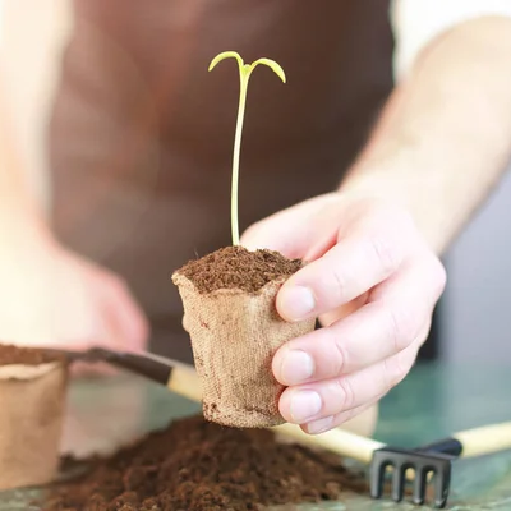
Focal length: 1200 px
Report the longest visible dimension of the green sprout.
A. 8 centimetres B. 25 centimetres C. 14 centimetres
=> A. 8 centimetres
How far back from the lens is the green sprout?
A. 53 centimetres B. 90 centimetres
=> A. 53 centimetres
